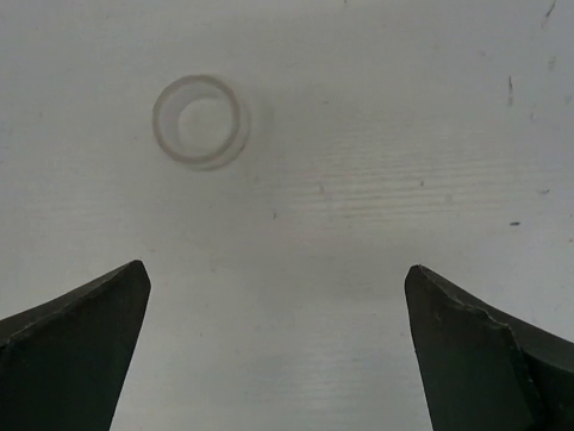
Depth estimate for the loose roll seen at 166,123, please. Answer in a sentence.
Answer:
I'd estimate 269 mm.
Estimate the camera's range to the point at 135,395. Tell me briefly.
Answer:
277 mm or so.
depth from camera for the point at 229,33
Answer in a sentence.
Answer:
The point at 229,33 sits about 272 mm away.
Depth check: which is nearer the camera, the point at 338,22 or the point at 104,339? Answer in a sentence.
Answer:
The point at 104,339 is closer to the camera.
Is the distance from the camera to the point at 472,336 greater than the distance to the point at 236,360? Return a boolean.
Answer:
False
